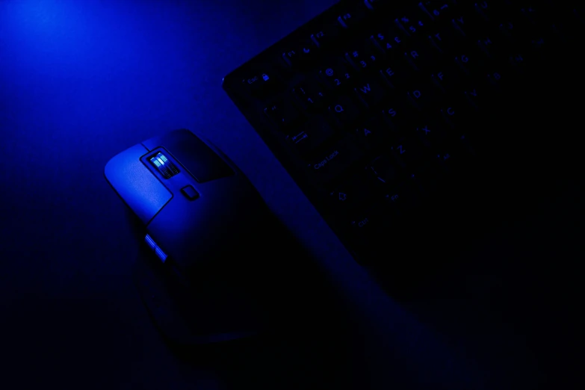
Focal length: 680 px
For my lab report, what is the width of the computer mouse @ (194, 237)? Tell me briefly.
Maybe 7.4 centimeters.
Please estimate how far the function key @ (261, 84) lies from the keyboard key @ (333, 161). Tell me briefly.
Roughly 5.9 centimeters.
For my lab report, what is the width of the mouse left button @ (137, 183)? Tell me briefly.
About 2.2 centimeters, judging by the image.
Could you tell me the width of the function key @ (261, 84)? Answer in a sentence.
I'd put it at 1.5 centimeters.
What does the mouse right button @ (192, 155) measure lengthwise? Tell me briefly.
Approximately 4.7 centimeters.
